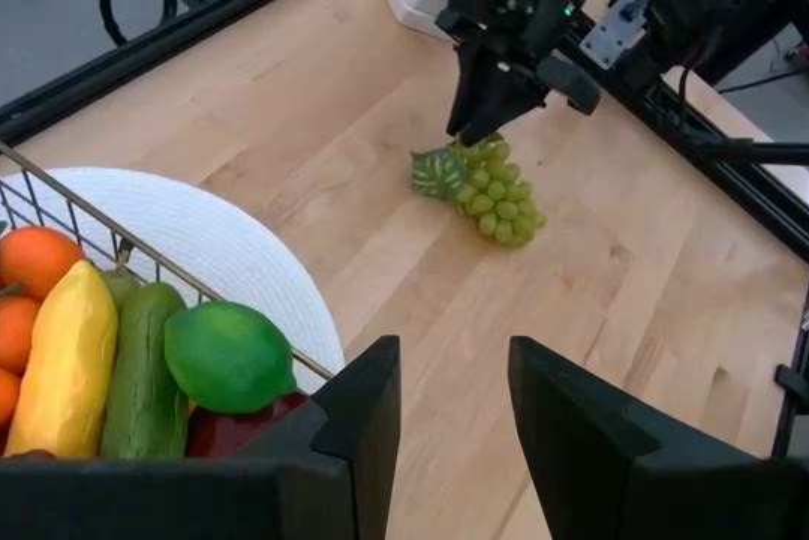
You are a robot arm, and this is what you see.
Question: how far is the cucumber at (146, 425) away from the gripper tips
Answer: 7.5in.

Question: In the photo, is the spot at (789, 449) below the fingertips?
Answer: Yes.

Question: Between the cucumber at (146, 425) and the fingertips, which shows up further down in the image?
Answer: The cucumber at (146, 425).

